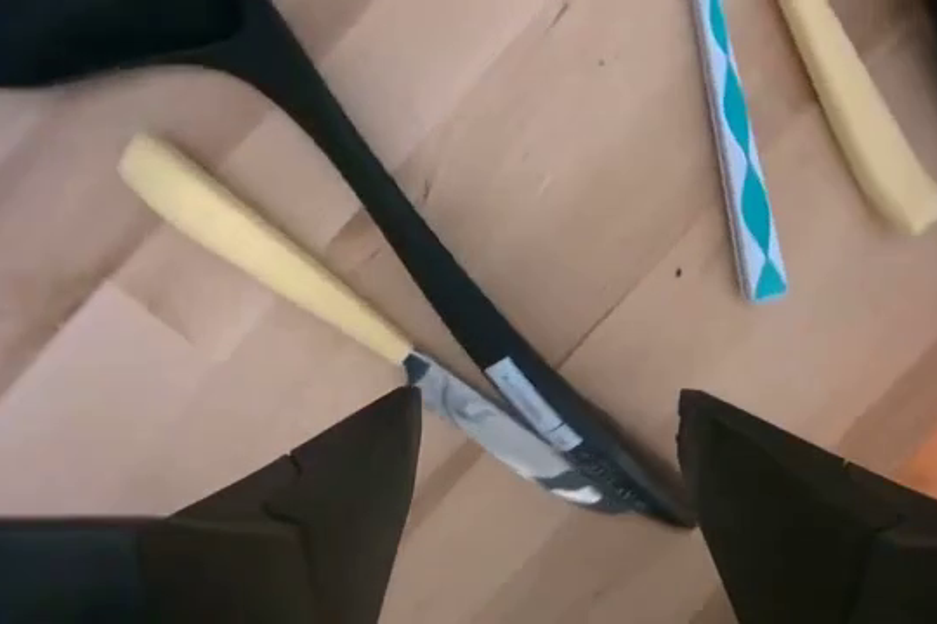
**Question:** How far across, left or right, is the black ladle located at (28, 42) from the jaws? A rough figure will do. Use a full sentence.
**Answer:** With respect to the gripper tips, the lateral displacement of the black ladle located at (28, 42) is 15 cm to the left.

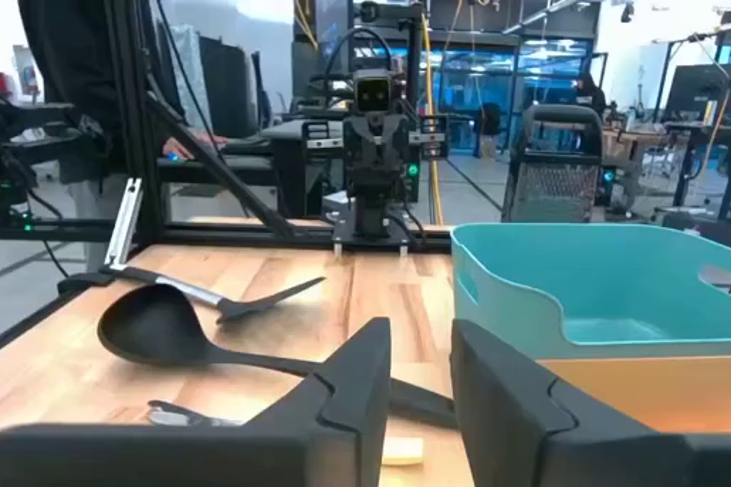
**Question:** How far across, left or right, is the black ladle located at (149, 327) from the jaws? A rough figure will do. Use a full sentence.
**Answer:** With respect to the gripper tips, the lateral displacement of the black ladle located at (149, 327) is 23 cm to the left.

